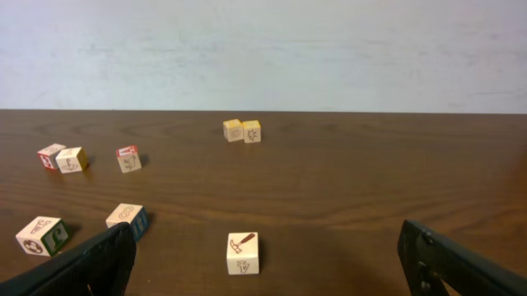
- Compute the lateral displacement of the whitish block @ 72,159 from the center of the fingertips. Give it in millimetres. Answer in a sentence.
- Compared with the fingertips, the whitish block @ 72,159 sits off to the side by 293 mm to the left.
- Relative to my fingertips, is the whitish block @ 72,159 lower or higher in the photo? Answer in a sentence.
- The whitish block @ 72,159 is higher in the photo.
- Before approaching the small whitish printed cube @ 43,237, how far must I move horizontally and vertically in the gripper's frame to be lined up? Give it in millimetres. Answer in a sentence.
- The alignment correction needed for the small whitish printed cube @ 43,237 in the tool frame is 226 mm to the left and 127 mm down.
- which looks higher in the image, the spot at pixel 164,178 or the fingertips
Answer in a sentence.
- The spot at pixel 164,178 is higher in the image.
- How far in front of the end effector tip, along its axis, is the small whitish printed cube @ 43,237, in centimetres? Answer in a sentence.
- Ignoring sideways offset, the small whitish printed cube @ 43,237 is ahead of the fingertips along the gripper's pointing direction by 13.6 cm.
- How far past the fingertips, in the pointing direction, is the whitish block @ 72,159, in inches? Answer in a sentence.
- Looking down the gripper's axis, the fingertips are behind the whitish block @ 72,159 by 11.4 in.
